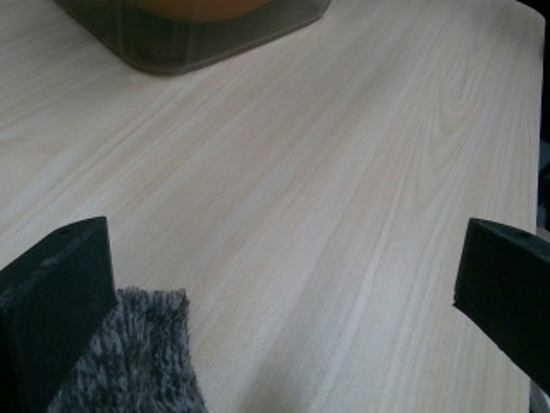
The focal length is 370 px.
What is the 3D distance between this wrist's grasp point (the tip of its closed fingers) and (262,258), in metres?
0.058

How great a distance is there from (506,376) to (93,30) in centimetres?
28.8

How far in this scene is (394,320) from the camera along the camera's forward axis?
0.554ft

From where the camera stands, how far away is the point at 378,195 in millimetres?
213

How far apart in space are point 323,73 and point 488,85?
0.158 meters

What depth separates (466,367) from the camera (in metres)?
0.165

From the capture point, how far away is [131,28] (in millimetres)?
202

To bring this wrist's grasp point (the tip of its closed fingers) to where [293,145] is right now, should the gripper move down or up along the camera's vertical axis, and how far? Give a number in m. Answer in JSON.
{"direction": "up", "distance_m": 0.043}

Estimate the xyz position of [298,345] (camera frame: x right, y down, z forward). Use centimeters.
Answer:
(0.9, 5.5, 15.0)

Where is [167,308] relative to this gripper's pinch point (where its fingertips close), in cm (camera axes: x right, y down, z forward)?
(-3.9, 2.7, 1.2)

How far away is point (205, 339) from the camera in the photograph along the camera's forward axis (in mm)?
141

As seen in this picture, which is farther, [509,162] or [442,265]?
[509,162]

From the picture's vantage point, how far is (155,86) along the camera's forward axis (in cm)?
21.6

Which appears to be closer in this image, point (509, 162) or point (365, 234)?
point (365, 234)

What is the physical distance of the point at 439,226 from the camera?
0.696 ft

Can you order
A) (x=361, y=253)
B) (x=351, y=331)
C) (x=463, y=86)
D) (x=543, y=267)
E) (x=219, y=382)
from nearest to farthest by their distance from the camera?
1. (x=543, y=267)
2. (x=219, y=382)
3. (x=351, y=331)
4. (x=361, y=253)
5. (x=463, y=86)

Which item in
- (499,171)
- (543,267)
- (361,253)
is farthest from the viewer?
(499,171)

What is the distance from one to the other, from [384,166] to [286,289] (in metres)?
0.109

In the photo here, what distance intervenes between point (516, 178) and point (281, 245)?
0.601 feet

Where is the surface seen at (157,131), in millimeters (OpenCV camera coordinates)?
(-63, -40, 196)

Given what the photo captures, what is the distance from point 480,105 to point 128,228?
0.283m

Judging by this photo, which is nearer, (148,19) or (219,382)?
(219,382)

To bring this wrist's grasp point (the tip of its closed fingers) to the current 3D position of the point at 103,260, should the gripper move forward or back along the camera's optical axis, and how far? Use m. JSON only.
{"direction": "back", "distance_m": 0.031}

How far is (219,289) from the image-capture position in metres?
0.154

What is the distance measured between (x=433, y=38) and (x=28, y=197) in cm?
35.8

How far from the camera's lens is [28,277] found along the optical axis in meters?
0.061

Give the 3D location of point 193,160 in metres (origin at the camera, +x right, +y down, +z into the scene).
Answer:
(-0.042, -0.024, 0.191)
